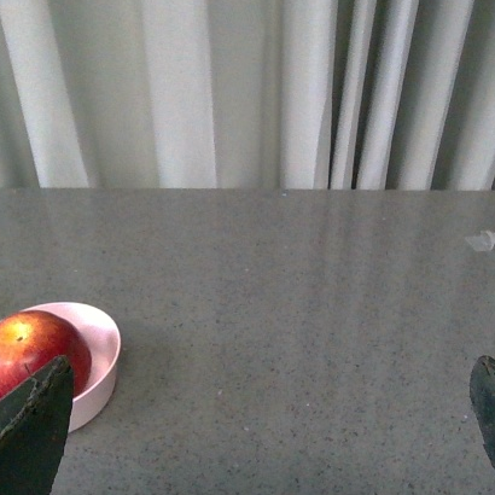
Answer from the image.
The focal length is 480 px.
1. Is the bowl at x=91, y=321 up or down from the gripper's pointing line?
Down
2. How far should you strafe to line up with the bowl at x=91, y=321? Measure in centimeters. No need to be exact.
Left: 13 cm
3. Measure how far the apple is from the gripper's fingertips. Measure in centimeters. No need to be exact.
28 cm
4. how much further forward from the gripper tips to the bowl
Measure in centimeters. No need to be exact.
26 cm
